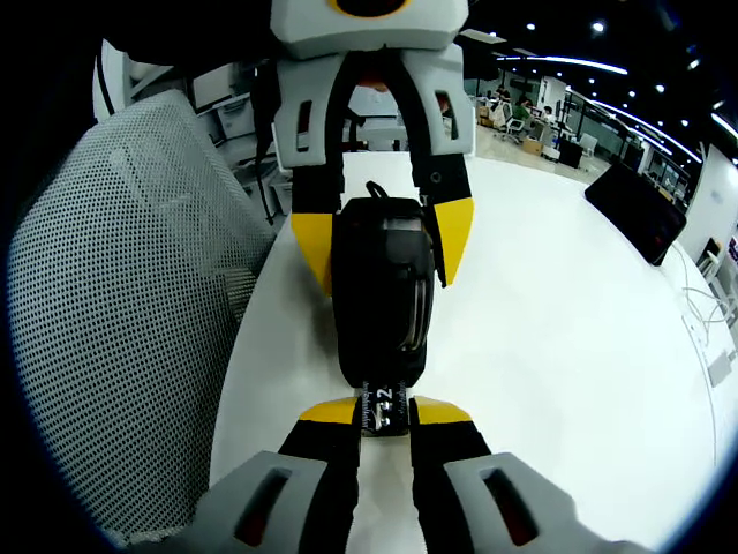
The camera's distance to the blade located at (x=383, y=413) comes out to 110 millimeters.
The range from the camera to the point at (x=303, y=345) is 152 millimeters.
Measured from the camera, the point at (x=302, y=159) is 100 millimeters away.
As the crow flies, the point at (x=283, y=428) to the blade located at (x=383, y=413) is 59 millimeters.
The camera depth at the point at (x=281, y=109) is 90 millimeters.
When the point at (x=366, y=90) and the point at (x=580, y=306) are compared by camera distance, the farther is the point at (x=366, y=90).
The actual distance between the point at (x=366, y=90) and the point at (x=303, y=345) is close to 1123 millimeters.
